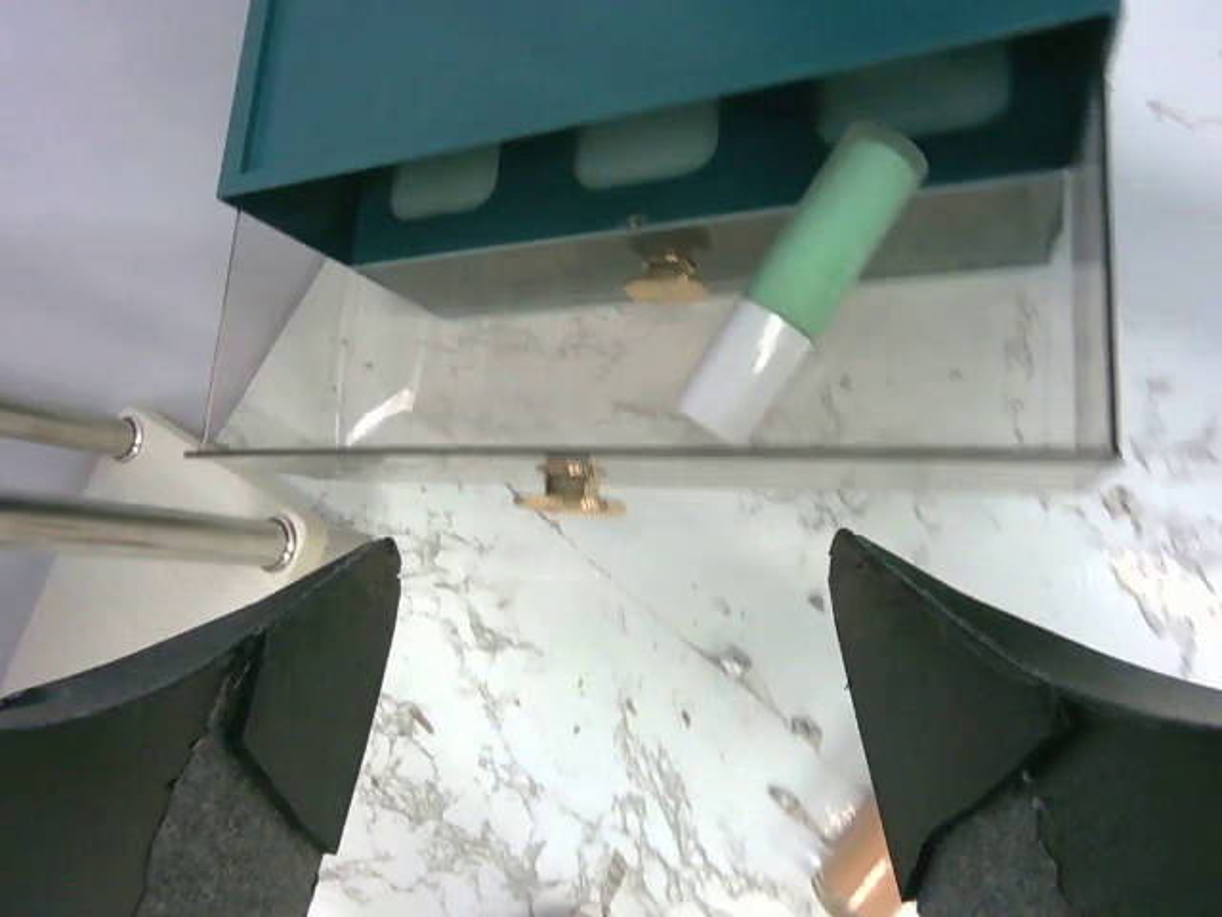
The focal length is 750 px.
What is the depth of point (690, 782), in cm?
35.2
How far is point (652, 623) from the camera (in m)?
0.374
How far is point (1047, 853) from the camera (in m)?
0.075
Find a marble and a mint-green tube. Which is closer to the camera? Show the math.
Marble: at (613, 726), depth ≈ 37.3 cm
Mint-green tube: at (860, 195), depth ≈ 24.9 cm
Depths: 24.9 < 37.3
Closer: mint-green tube
